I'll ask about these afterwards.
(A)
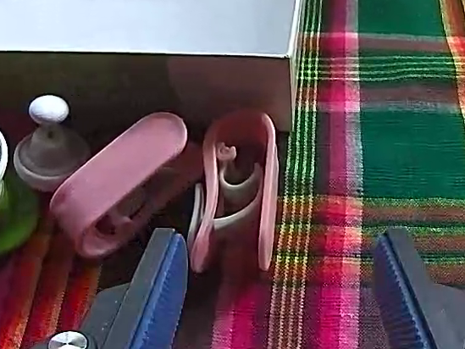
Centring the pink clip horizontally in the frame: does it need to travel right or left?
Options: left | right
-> right
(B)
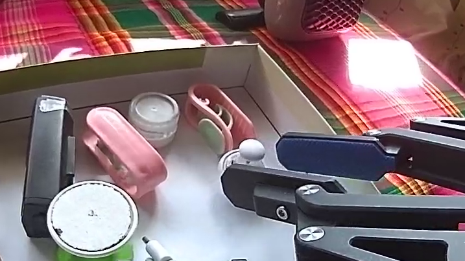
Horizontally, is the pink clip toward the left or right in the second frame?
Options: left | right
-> left
